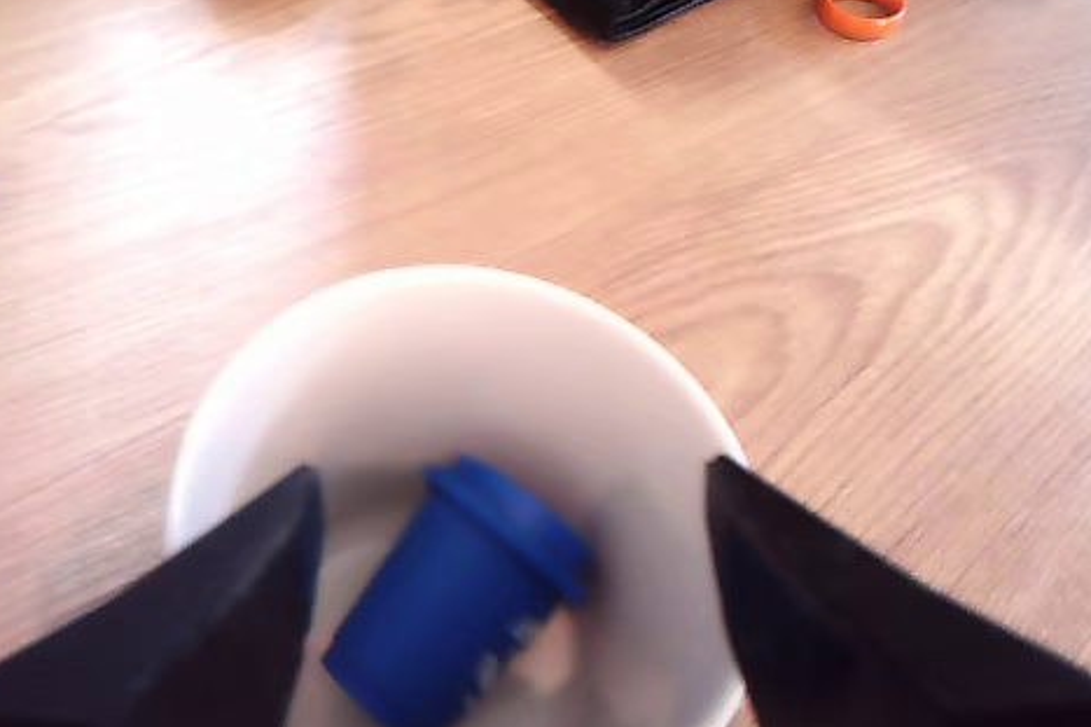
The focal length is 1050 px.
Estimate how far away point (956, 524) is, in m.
0.25
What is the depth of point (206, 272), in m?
0.26
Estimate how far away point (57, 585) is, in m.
0.21
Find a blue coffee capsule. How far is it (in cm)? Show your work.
Position in the image: (456, 601)
Edges: (348, 694), (541, 501)
Size in the image = √((541 - 348)² + (694 - 501)²) = 273 px
Actual size ≈ 4.4 cm
Depth = focal length × actual size / size in the image = 1050 × 4.4 / 273 = 16.9 cm
